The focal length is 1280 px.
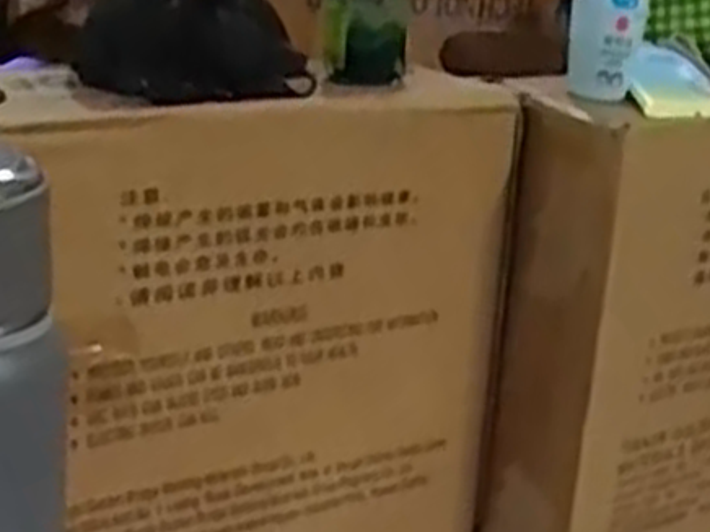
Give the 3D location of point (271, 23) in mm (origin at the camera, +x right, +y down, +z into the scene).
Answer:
(-41, -118, 626)

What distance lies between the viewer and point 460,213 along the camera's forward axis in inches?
26.31

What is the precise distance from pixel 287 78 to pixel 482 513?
0.936ft

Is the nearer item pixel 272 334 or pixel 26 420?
pixel 26 420

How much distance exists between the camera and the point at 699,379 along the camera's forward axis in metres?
0.720

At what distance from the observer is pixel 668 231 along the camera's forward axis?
0.661 metres

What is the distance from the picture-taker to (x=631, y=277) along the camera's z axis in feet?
2.154

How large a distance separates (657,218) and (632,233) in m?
0.016

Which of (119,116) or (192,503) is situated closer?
(119,116)

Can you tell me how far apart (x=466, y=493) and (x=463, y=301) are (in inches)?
4.67

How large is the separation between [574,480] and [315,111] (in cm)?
24.7

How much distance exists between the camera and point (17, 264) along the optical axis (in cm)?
43.0

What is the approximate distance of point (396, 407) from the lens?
69.2 centimetres

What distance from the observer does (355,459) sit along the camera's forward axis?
0.686 m

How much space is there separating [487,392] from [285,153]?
8.00 inches

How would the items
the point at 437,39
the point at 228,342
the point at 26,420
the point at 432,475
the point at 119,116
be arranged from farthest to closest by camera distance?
the point at 437,39 → the point at 432,475 → the point at 228,342 → the point at 119,116 → the point at 26,420

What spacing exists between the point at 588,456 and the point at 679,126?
0.184 m

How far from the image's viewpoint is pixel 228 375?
627 millimetres

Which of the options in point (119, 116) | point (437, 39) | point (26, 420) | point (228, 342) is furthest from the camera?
point (437, 39)

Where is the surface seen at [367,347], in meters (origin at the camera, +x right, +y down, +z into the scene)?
(0.007, 0.042, 0.669)

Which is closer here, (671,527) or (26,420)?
(26,420)

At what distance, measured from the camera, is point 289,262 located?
0.624m

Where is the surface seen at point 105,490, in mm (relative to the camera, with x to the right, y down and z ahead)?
(-116, 105, 611)
